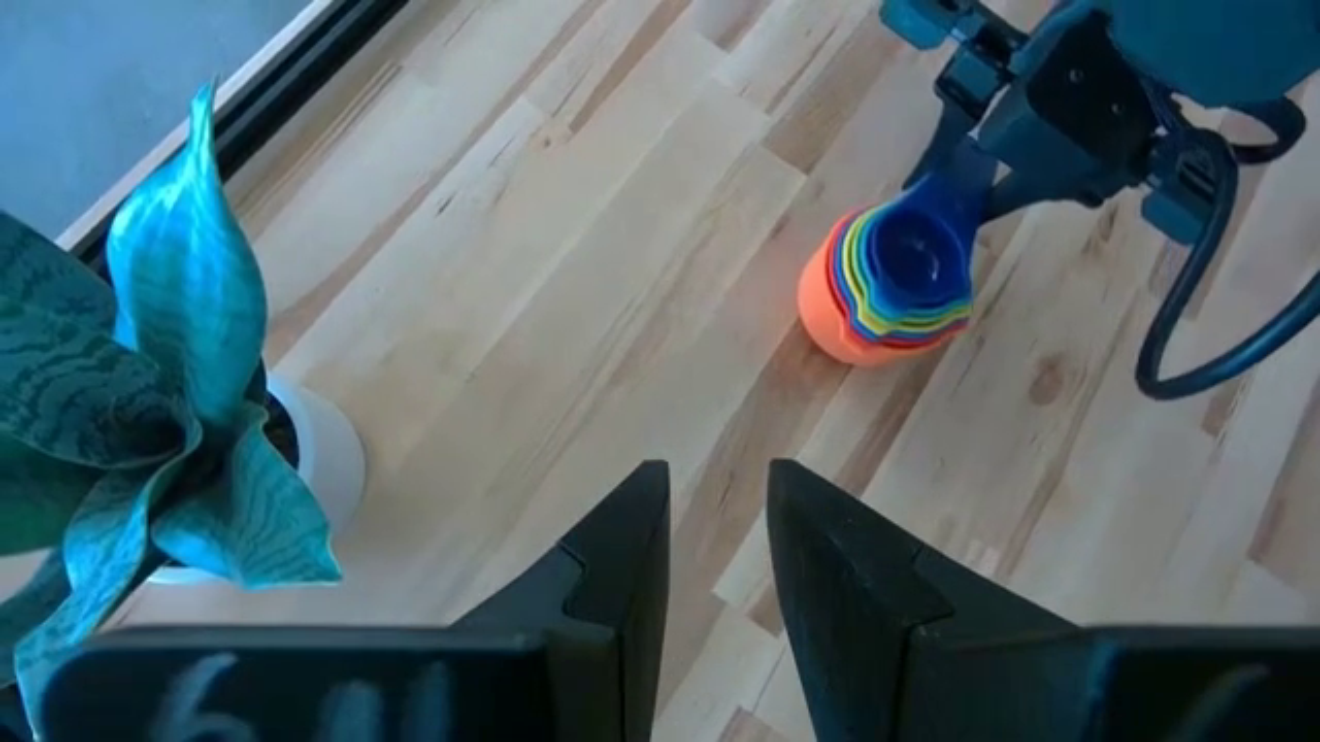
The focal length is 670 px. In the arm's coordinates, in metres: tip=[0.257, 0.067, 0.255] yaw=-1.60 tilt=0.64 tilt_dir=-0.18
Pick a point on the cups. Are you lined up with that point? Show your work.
Cups: at (892, 289)
Where the gripper would land if lowered vertically: (633, 546)
Error right in the picture ≈ 0.129 m
Error up in the picture ≈ 0.126 m
Picture right, in the arm's axes = (cos(yaw), sin(yaw)) = (cos(-1.60), sin(-1.60)) = (-0.029, -1.000)
Picture up, in the arm's axes = (-sin(yaw), cos(yaw)) = (1.000, -0.029)
Move = error right × picture right + error up × picture up = 0.129 × (-0.029, -1.000) + 0.126 × (1.000, -0.029) = (0.122, -0.133) m
Goal = tip + move = (0.257, 0.067) + (0.122, -0.133) = (0.379, -0.066) m
Length of the move = √(0.122² + (-0.133)²) = 0.180 m
Lined up (within 0.02 m)? 0.180 ≥ 0.02, so no
